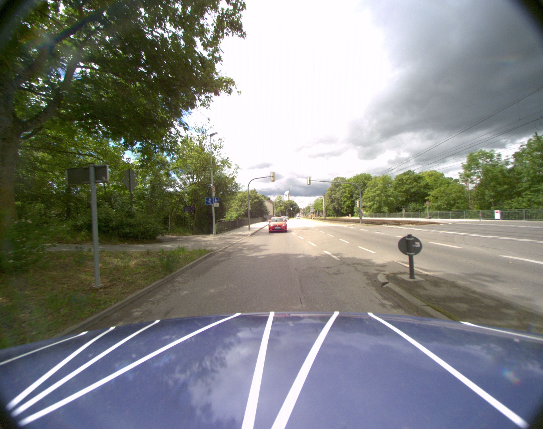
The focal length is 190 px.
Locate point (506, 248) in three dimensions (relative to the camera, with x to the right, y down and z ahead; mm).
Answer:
(10393, 1399, 8490)

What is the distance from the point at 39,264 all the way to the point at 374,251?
1117cm

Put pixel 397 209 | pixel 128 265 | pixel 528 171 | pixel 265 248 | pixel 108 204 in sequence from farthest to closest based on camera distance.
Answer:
pixel 397 209 → pixel 528 171 → pixel 108 204 → pixel 265 248 → pixel 128 265

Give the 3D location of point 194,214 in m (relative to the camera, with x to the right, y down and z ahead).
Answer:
(-8.04, -0.25, 19.56)

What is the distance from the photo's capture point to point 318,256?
845 centimetres

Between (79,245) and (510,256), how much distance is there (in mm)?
17445

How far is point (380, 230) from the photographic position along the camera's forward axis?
1891 centimetres

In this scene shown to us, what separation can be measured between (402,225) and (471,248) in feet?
56.1

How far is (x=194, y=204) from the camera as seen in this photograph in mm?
17503

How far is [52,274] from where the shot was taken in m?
4.03

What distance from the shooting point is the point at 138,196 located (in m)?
15.0

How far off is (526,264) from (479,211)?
30.2 meters

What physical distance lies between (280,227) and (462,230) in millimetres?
15356

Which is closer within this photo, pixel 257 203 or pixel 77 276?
pixel 77 276

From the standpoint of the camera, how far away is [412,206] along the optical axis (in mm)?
57386

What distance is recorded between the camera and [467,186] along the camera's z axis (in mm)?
30179

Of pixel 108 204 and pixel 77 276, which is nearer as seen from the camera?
pixel 77 276

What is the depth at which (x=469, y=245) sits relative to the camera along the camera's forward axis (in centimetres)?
954

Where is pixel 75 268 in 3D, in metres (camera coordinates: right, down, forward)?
(-4.35, 1.14, 4.21)

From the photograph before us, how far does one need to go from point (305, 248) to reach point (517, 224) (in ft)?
83.6

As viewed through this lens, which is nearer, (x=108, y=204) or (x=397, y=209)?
(x=108, y=204)

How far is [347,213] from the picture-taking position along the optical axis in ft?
256

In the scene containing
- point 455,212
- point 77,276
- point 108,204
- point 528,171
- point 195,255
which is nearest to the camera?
point 77,276
